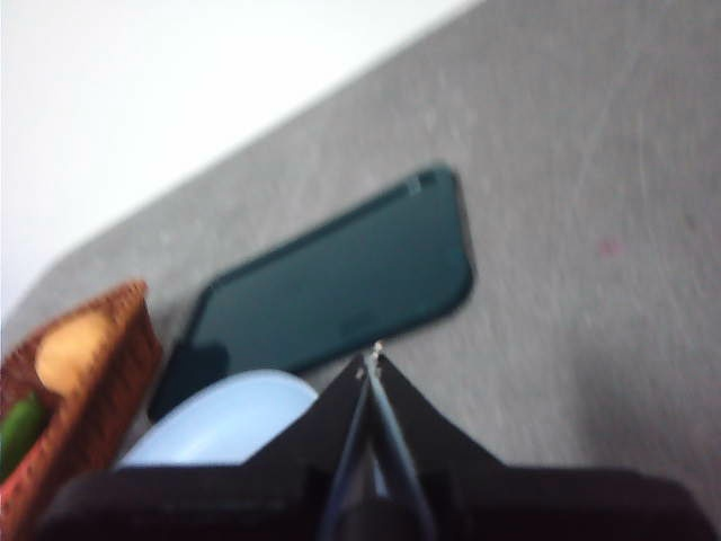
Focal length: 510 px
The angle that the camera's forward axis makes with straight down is 57 degrees.
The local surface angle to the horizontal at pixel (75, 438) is 53 degrees.
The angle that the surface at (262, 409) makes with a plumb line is 46 degrees.
